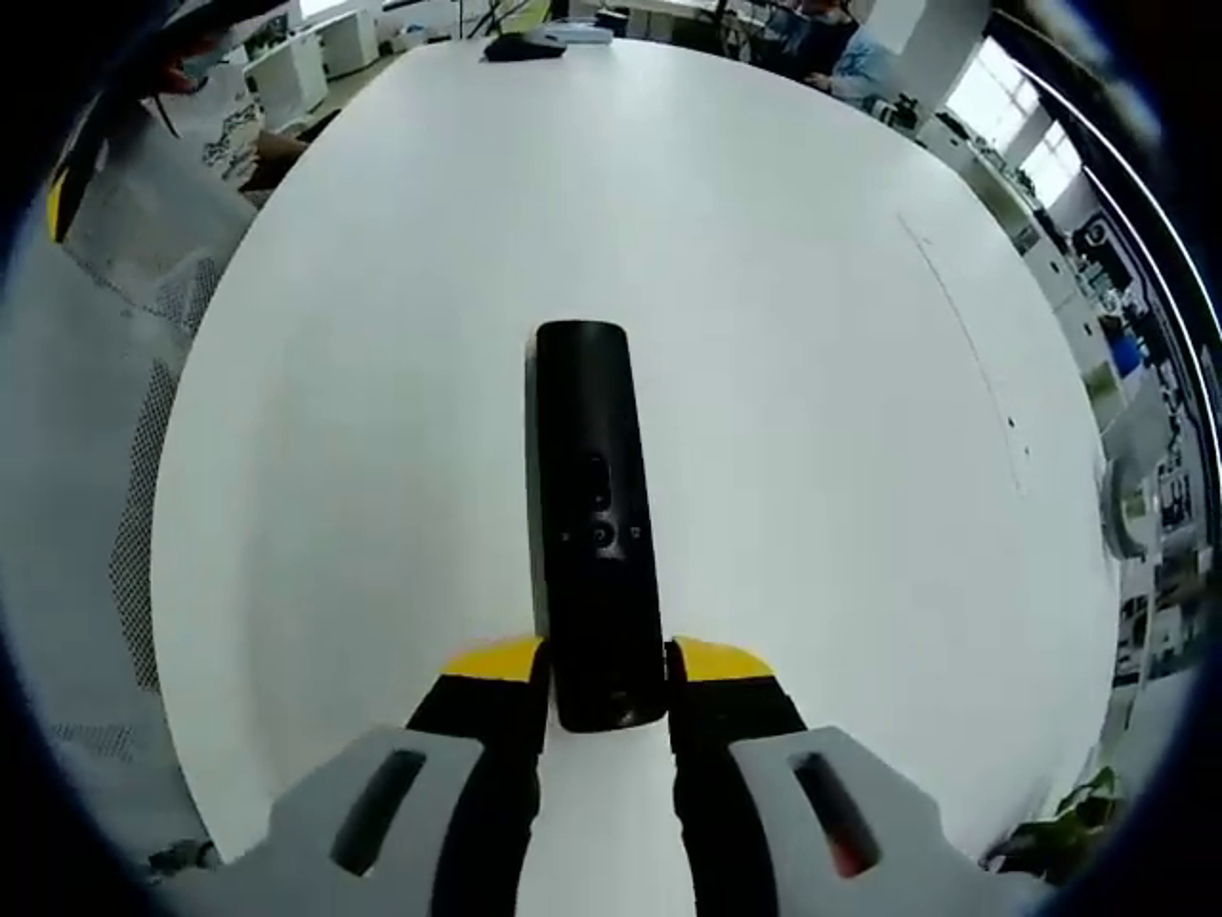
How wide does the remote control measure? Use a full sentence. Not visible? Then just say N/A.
The real-world width of the remote control is close to 3.6 centimetres.
